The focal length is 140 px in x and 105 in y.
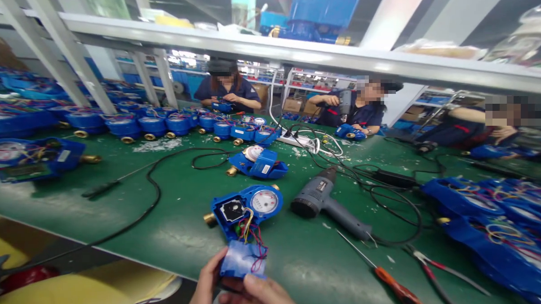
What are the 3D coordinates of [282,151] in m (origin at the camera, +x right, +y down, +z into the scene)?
(0.055, -0.002, 0.674)

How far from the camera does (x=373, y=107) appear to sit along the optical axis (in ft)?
3.548

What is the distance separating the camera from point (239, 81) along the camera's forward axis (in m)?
1.097

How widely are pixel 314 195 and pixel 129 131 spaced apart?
0.742m

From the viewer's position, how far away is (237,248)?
0.814ft

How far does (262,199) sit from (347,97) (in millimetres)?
1009

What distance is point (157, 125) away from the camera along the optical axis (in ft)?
1.994

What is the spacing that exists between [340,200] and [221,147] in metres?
0.530

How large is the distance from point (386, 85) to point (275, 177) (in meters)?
1.145

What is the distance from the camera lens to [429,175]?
63.7 cm

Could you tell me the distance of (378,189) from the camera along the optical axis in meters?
0.428

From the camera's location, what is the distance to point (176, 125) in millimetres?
628

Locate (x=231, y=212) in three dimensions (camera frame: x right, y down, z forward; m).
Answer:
(-0.078, 0.163, 0.287)

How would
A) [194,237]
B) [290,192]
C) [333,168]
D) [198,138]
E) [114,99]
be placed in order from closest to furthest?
[194,237], [290,192], [333,168], [198,138], [114,99]

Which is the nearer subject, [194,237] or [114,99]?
[194,237]

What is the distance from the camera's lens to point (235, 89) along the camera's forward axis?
110.9 centimetres

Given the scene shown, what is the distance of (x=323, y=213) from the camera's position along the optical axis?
1.174 ft

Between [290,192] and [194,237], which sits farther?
[290,192]

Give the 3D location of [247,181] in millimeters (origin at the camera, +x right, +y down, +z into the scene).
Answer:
(-74, 126, 462)

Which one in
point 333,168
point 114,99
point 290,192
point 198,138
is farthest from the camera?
point 114,99

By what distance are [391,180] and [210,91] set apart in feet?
4.272

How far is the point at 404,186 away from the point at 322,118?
3.217ft

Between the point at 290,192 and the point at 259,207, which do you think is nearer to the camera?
the point at 259,207
